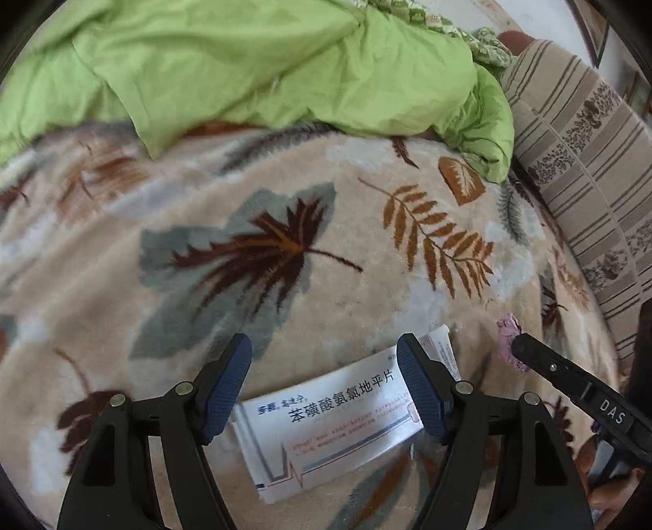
Say whether the crumpled green duvet seen at [265, 65] sits closer to the lens than the leaf-patterned blanket seen at [285, 253] does. Write 1 for yes and 0 for no.
=> 0
How far into the scene is the white medicine box seen at [334, 424], counting from the camera, in cm? Tell me briefly.
=> Estimated at 9.9 centimeters.
Pixel [430, 271] — depth, in cm? Tell me briefly.
=> Around 19.2 centimeters.
How much farther into the scene does pixel [277, 218] lie than pixel [247, 257], in cm? Tell me briefly.
=> 2.5 centimeters, approximately.
Give an estimate of the distance between the leaf-patterned blanket seen at [285, 253] and the white medicine box seen at [334, 424]. (Unit: cm) Answer in a sentence.
=> The distance is about 10.9 centimeters.
